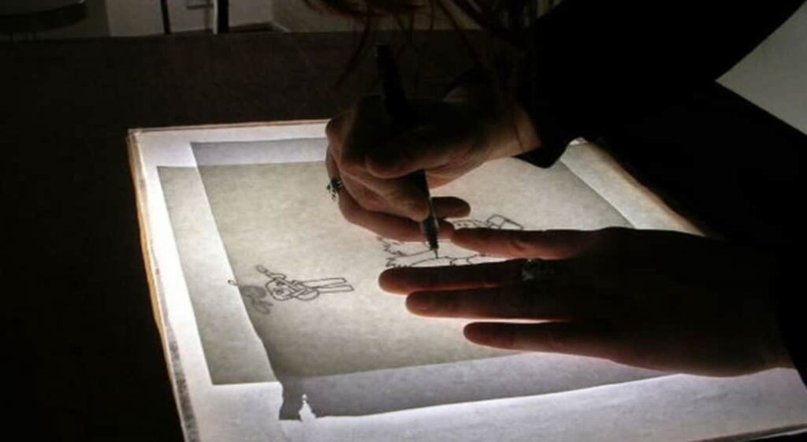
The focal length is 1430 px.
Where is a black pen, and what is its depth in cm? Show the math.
Position in the image: (403, 125)
Edges: (380, 44), (436, 256)
Span in pixels = sqrt((436 - 380)**2 + (256 - 44)**2) = 219 px
Real span ~ 11.5 cm
Distance = focal length * real span / span in pixels = 1430 * 11.5 / 219 = 75.1 cm
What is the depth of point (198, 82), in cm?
93.8
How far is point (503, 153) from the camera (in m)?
0.825
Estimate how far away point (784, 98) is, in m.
0.901
